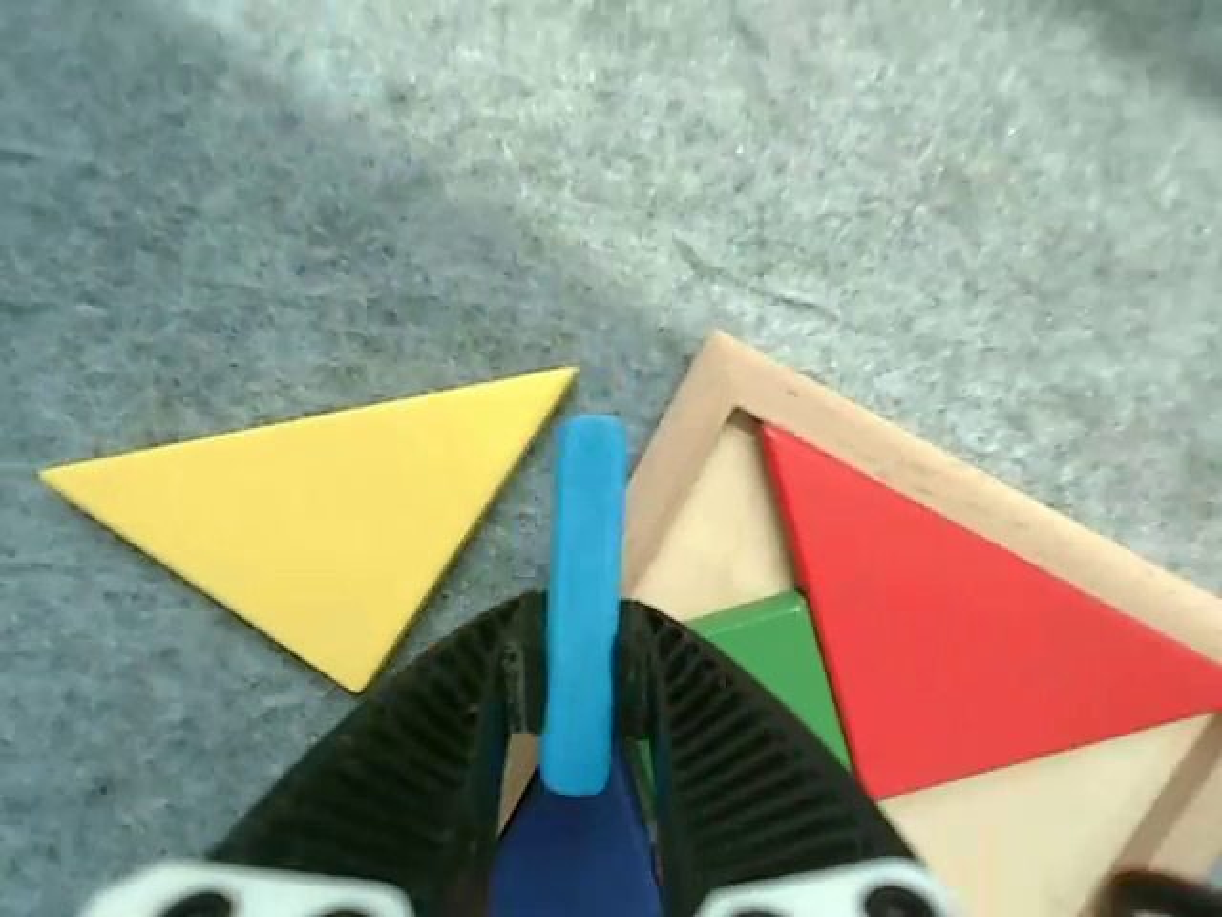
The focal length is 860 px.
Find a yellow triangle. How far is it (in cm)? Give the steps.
Location: (319, 524)
Edge pixels: (308, 417), (360, 687)
Apparent span = sqrt((360 - 308)^2 + (687 - 417)^2) = 275 px
Actual span: about 4.8 cm
Distance = focal length * actual span / apparent span = 860 * 4.8 / 275 = 15.0 cm
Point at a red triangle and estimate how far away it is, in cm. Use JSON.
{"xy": [974, 663], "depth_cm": 14.4}
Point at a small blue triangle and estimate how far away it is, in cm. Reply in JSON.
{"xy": [575, 854], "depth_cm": 15.3}
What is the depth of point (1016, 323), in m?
0.147
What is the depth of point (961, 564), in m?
0.143
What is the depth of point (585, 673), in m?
0.113
